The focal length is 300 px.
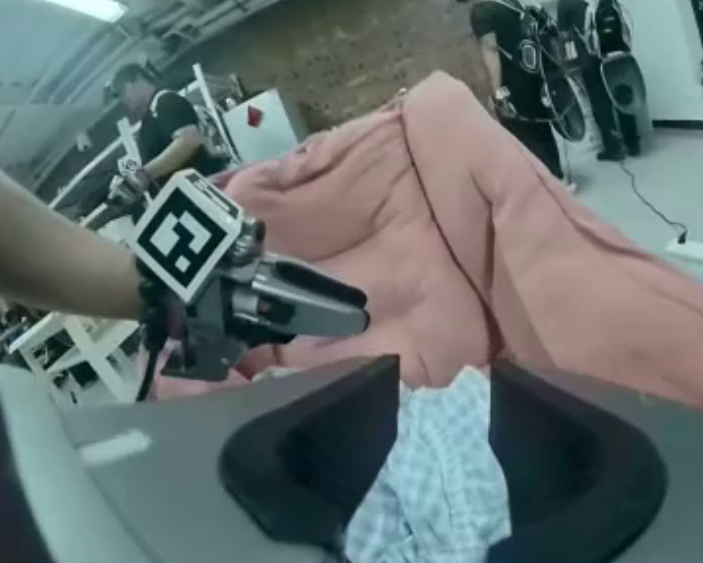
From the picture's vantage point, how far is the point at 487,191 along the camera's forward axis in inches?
14.28

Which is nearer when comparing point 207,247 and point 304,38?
point 207,247

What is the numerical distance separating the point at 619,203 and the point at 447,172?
154.2cm

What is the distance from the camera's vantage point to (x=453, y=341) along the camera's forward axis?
44.6 centimetres

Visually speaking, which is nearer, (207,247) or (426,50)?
(207,247)

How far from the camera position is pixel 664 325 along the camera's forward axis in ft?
0.413

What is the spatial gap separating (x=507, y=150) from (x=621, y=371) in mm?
317

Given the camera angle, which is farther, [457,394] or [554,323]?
[457,394]

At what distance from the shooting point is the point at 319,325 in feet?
0.800

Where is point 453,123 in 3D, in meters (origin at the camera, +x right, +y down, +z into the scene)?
(0.155, -0.255, 0.414)

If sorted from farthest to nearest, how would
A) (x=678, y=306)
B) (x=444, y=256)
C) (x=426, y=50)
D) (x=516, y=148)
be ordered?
(x=426, y=50) → (x=444, y=256) → (x=516, y=148) → (x=678, y=306)

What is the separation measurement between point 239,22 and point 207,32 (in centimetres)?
34.6

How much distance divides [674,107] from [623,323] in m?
3.341

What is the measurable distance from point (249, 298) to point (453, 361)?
0.331 meters

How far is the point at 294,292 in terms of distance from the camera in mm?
242

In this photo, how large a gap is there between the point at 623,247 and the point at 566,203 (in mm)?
89

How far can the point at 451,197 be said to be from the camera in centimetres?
43.2

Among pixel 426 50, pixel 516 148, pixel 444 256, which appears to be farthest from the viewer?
pixel 426 50

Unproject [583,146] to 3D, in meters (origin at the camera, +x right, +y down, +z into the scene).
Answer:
(2.018, -1.154, 1.901)

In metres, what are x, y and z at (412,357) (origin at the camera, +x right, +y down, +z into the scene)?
(0.092, 0.123, 0.476)

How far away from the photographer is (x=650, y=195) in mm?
1048

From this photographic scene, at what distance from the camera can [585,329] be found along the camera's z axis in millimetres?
195

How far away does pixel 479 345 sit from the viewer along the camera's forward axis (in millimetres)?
428
